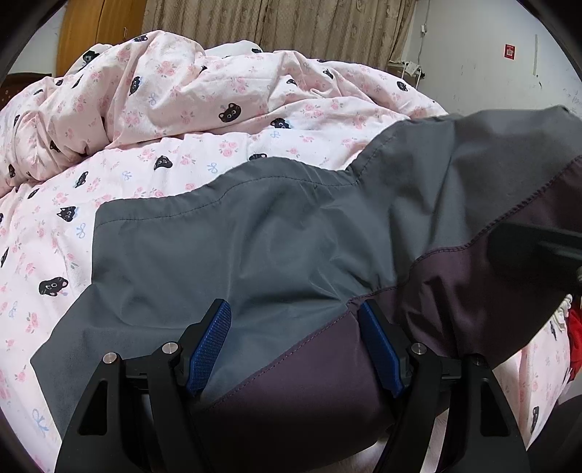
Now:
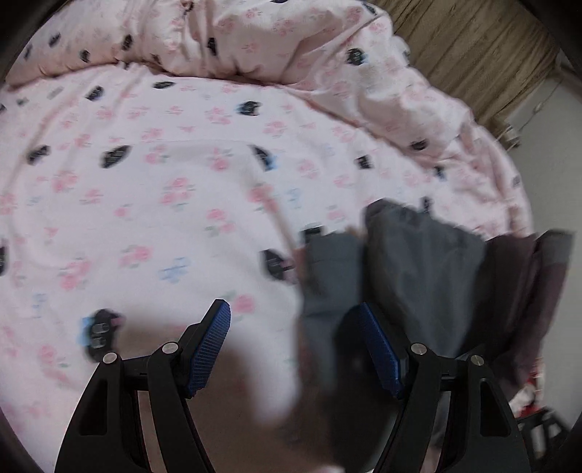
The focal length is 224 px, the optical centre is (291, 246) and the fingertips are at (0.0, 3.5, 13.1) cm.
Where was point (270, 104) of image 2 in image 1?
[94, 167]
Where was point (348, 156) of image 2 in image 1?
[149, 169]
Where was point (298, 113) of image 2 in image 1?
[108, 161]
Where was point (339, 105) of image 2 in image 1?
[138, 132]
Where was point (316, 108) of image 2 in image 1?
[127, 147]
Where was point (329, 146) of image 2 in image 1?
[126, 172]
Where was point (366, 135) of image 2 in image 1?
[168, 141]
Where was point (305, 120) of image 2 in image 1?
[112, 163]
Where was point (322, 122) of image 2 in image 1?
[129, 155]
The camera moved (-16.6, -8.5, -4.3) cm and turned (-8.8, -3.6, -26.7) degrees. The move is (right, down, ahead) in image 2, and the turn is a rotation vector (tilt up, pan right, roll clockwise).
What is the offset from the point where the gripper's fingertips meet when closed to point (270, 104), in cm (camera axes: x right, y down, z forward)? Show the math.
Same point in image 1: (94, 167)
Lens distortion: too large to triangulate
Estimated depth ≈ 25.3 cm
Right of the camera ≈ -2.8 cm
Down from the camera ≈ -18.8 cm
Offset = (right, down, depth) − fingertips = (-2.8, -18.8, 25.3) − (0.0, 3.5, 13.1) = (-2.8, -22.3, 12.2) cm
Between the fingers? no
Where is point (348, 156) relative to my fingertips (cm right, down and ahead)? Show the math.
Same point in image 1: (149, 169)
Lens distortion: too large to triangulate
Estimated depth ≈ 25.0 cm
Right of the camera ≈ 6.8 cm
Down from the camera ≈ -10.8 cm
Offset = (right, down, depth) − fingertips = (6.8, -10.8, 25.0) − (0.0, 3.5, 13.1) = (6.8, -14.3, 11.9) cm
Between the fingers? no
